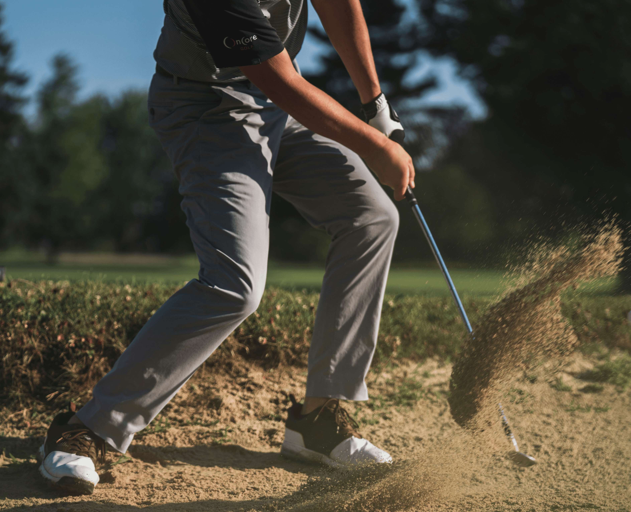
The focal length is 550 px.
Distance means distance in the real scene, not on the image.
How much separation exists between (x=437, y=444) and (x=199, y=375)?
4.43ft

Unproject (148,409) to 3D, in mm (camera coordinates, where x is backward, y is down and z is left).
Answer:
(-1807, 499, 543)

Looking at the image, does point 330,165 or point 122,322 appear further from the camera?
point 122,322

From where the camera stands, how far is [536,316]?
214cm

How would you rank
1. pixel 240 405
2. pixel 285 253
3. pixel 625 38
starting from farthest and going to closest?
1. pixel 285 253
2. pixel 625 38
3. pixel 240 405

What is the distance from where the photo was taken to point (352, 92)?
965 inches

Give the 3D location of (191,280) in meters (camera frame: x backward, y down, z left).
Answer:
(-1.81, 0.08, 0.40)

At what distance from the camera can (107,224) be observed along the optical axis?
3890 centimetres

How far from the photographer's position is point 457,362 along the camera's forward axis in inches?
83.7

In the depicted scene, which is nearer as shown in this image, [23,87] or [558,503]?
[558,503]

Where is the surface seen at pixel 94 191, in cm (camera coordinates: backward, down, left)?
(-3846, -448, 1533)

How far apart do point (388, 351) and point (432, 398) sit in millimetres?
528

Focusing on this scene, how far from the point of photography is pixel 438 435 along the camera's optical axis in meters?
2.53

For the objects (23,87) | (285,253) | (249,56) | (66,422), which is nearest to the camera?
(249,56)

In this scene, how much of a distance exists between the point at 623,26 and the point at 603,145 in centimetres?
284

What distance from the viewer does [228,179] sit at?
1864 millimetres

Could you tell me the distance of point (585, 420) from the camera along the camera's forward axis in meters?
2.72

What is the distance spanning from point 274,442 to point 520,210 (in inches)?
729

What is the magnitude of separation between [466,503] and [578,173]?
580 inches

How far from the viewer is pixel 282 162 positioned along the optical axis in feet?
7.21

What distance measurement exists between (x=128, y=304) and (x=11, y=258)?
2831 centimetres

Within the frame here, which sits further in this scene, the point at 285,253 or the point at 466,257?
the point at 285,253

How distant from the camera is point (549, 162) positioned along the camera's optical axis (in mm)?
15620
